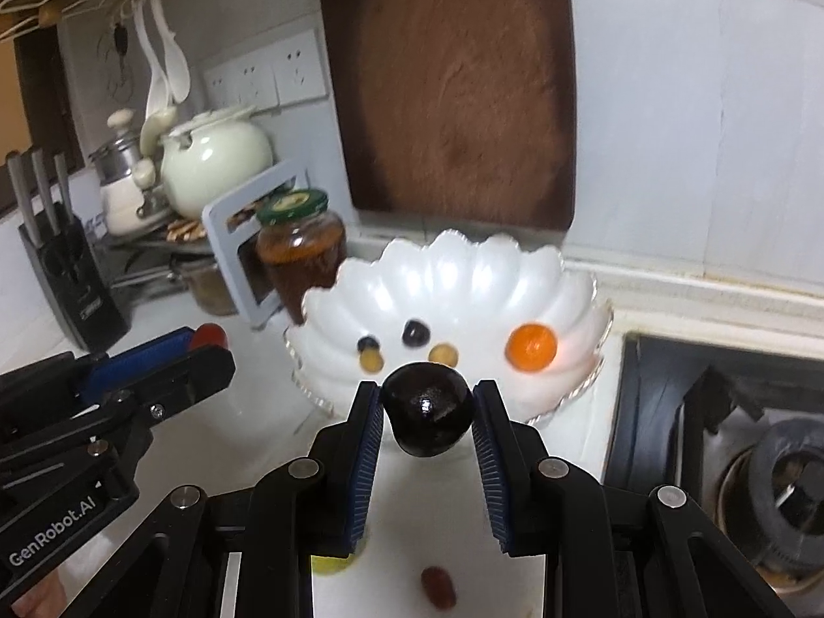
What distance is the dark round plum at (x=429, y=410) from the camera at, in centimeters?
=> The camera is 11.0cm from the dark round plum at (x=429, y=410).
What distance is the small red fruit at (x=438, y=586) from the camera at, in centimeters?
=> The camera is 19.5cm from the small red fruit at (x=438, y=586).
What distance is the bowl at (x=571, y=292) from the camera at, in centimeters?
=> The camera is 37.6cm from the bowl at (x=571, y=292).
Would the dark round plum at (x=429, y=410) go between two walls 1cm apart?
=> no
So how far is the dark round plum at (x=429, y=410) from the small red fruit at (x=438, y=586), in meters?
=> It's about 0.171m.
